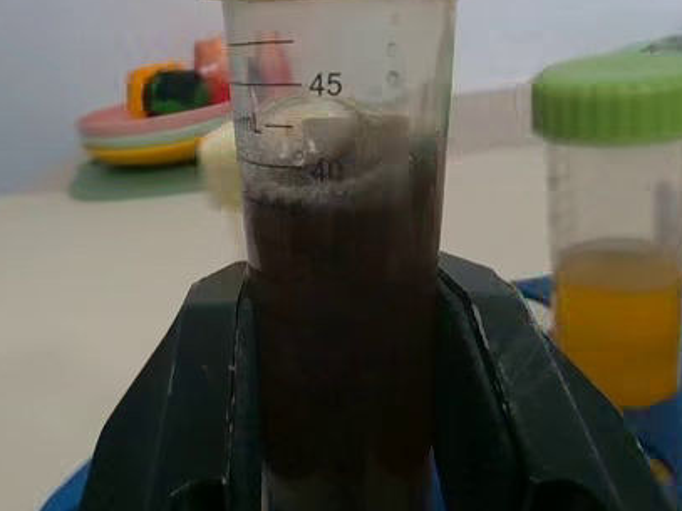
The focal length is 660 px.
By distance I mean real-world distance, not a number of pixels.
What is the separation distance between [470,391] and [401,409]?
0.046ft

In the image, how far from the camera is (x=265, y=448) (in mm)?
87

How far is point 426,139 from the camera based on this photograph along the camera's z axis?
0.074 metres

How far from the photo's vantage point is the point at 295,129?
0.072 meters

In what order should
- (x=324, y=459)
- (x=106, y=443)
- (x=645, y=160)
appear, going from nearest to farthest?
(x=106, y=443) < (x=324, y=459) < (x=645, y=160)

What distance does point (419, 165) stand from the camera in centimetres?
7.5

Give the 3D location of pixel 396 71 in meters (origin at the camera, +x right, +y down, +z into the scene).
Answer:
(0.006, -0.020, 0.071)

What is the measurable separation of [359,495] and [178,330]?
32 mm

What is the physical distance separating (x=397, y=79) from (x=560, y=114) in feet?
0.254

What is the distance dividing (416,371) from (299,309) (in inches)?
0.64

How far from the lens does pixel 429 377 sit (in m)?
0.084

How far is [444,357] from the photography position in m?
0.080

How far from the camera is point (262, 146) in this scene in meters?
0.075

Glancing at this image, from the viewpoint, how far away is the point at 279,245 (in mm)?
77

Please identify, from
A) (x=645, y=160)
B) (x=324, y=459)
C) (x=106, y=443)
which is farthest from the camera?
(x=645, y=160)

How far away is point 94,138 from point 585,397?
573mm

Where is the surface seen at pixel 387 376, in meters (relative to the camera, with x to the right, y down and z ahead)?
(0.005, 0.014, 0.080)

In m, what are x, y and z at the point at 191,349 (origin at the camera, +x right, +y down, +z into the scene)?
(-0.016, 0.010, 0.070)

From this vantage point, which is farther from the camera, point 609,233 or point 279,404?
point 609,233

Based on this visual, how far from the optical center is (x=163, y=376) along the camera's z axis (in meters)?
0.067

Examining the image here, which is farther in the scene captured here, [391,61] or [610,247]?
[610,247]

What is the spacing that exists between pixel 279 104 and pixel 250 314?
26 mm

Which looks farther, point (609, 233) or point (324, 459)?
point (609, 233)
